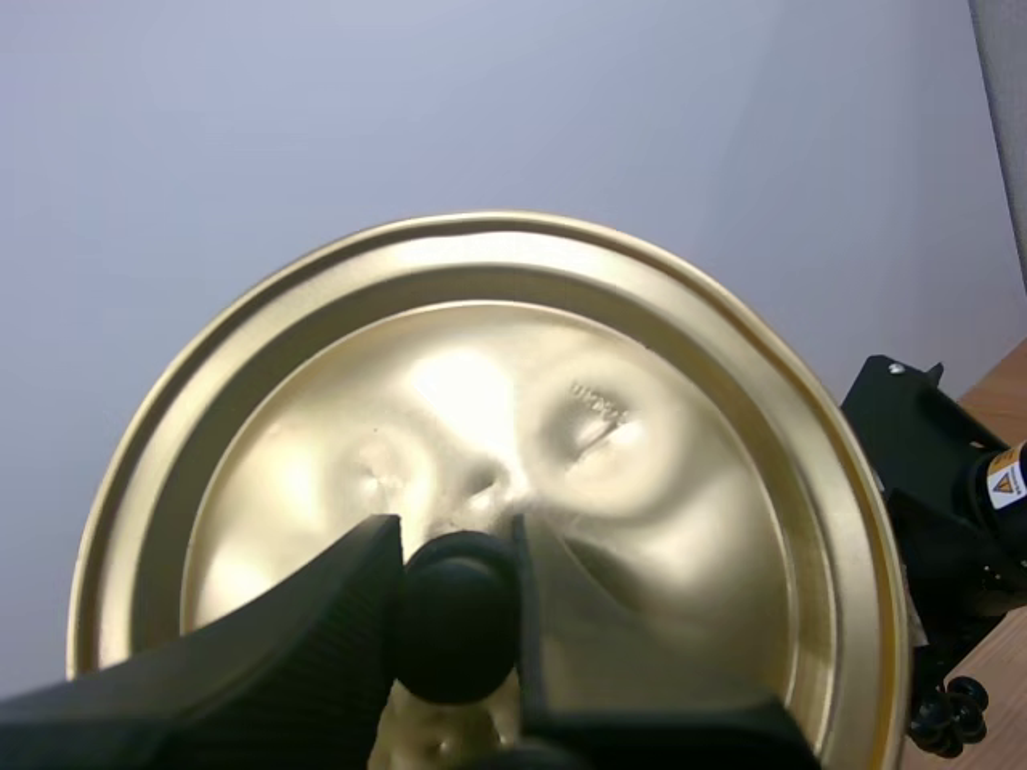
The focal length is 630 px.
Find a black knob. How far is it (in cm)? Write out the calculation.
Location: (453, 616)
Edges: (455, 533), (455, 703)
Size in the image = 703 - 533 = 170 px
True size ≈ 2.9 cm
Depth = focal length * true size / size in the image = 630 * 2.9 / 170 = 10.7 cm
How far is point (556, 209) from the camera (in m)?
0.45
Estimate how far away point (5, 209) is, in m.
0.32
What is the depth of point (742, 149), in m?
0.51
